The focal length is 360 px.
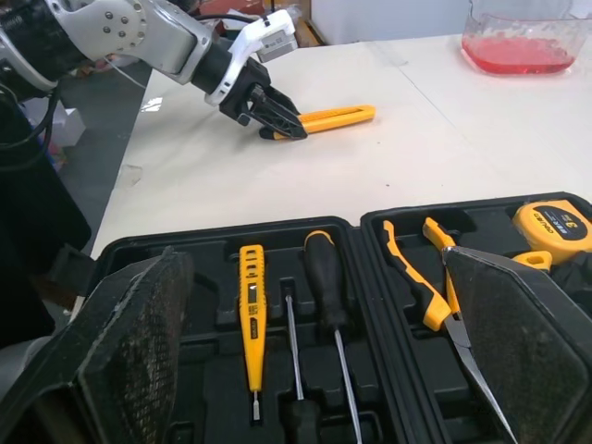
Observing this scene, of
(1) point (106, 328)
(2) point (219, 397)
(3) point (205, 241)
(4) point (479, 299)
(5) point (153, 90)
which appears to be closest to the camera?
(1) point (106, 328)

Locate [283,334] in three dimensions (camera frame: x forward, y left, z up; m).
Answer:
(0.231, 0.007, -0.069)

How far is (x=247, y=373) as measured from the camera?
20.8 cm

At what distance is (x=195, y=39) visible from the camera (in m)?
0.340

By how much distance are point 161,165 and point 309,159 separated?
0.525ft

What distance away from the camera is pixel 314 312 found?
0.774 feet

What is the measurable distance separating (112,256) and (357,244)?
0.590 ft

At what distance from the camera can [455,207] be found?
0.281 meters

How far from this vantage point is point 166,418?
0.074 metres

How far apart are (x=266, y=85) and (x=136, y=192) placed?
0.567 feet

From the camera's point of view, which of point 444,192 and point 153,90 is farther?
point 153,90

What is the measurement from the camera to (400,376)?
19.3 centimetres

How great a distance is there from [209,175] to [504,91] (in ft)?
1.348

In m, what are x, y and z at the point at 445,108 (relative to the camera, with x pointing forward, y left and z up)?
(0.456, -0.191, 0.147)

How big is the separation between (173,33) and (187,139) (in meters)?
0.125

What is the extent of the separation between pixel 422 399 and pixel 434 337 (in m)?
0.041

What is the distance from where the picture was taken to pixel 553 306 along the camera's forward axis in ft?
0.206

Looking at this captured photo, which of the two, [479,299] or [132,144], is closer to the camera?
[479,299]

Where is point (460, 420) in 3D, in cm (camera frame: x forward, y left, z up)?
(18.1, -8.3, -9.8)

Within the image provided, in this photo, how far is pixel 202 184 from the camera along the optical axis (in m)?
0.364

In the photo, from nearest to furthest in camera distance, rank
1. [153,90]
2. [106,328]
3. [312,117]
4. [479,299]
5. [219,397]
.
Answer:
[106,328] → [479,299] → [219,397] → [312,117] → [153,90]

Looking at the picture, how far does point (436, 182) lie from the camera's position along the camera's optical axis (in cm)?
34.6

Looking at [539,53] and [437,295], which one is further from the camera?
[539,53]
